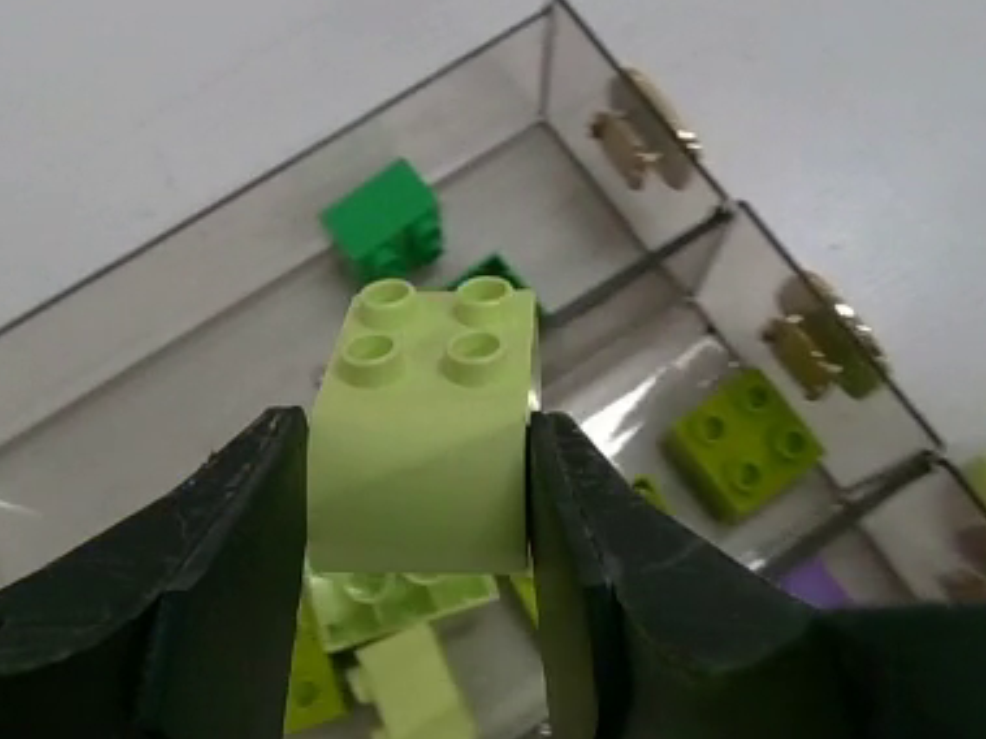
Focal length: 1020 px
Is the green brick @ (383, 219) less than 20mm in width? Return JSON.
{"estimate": false}
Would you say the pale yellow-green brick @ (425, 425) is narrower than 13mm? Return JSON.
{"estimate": false}
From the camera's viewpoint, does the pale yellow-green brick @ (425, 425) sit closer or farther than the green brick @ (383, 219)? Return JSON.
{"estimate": "closer"}
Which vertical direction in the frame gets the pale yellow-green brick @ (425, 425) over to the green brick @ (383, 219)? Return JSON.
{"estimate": "up"}
